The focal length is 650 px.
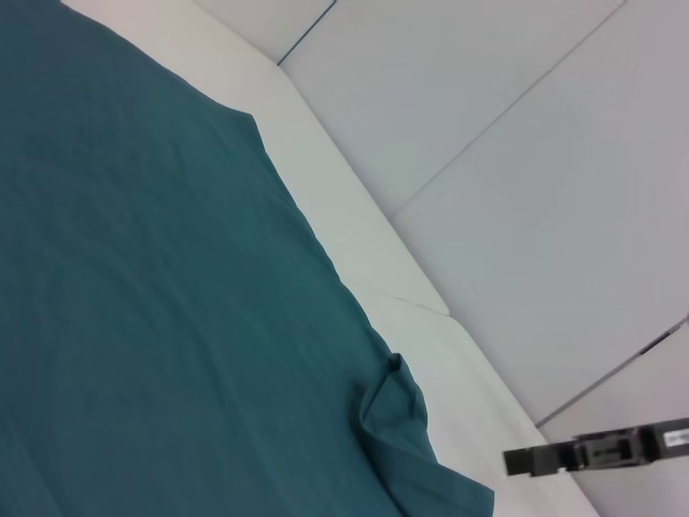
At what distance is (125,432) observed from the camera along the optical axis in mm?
300

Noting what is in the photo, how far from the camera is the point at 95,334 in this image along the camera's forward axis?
32.9 centimetres

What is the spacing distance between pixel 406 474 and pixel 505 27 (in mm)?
677

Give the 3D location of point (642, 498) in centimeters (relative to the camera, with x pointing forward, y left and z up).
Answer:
(75.9, -34.9, -27.0)

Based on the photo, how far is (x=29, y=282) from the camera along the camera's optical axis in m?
0.32

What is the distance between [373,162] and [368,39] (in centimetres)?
19.9

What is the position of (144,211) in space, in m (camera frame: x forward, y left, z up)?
(0.450, 0.131, 0.035)

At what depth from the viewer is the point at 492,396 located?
0.78 meters

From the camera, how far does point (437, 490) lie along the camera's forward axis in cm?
48.6

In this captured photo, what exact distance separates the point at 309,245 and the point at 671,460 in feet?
1.58

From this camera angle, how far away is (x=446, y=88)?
3.133 feet

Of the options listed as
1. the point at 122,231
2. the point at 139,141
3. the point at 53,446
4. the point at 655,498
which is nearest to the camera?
the point at 53,446

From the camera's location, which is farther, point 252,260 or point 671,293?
point 671,293

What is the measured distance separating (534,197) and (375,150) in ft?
0.88

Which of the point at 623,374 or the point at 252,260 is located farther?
the point at 623,374

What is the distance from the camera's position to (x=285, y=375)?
443 millimetres

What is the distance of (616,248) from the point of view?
0.80 metres

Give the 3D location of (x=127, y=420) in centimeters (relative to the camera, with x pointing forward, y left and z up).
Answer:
(30.6, 9.7, -7.3)

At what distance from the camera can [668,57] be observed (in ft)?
2.56

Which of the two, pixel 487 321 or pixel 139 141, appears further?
pixel 487 321

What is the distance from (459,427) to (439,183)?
1.379ft

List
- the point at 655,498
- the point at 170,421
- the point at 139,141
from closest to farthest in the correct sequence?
the point at 170,421 < the point at 139,141 < the point at 655,498

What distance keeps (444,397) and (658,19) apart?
528 mm
